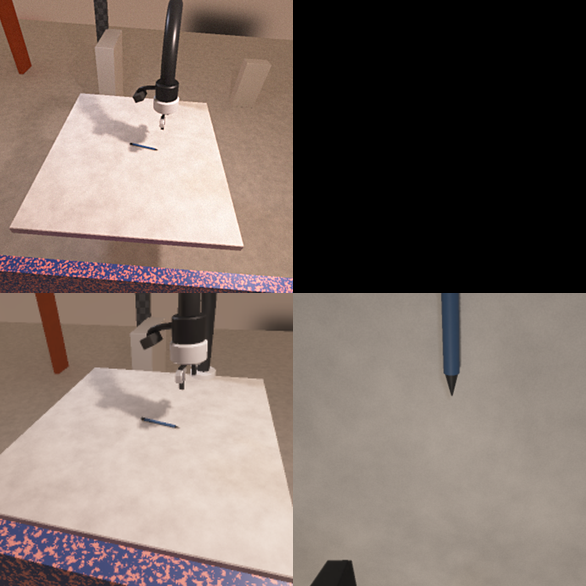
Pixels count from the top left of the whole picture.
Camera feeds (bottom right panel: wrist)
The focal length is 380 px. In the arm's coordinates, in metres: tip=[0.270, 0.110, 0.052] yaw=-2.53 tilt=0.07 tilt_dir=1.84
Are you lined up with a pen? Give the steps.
Pen: at (450, 317)
Going straight down, the gripper lands at: (492, 403)
Gap right in the image ≈ -0.022 m
Gap up in the image ≈ 0.049 m
Image right, in the arm's axes = (cos(yaw), sin(yaw)) = (cos(-2.53), sin(-2.53)) = (-0.819, -0.574)
Image up, in the arm's axes = (-sin(yaw), cos(yaw)) = (0.574, -0.819)
Move = gap right × image right + gap up × image up = -0.022 × (-0.819, -0.574) + 0.049 × (0.574, -0.819) = (0.046, -0.028) m
Target = tip + move = (0.270, 0.110) + (0.046, -0.028) = (0.316, 0.082) m
Distance to move = √(0.046² + (-0.028)²) = 0.054 m
Lined up (within 0.02 m)? 0.054 ≥ 0.02, so no
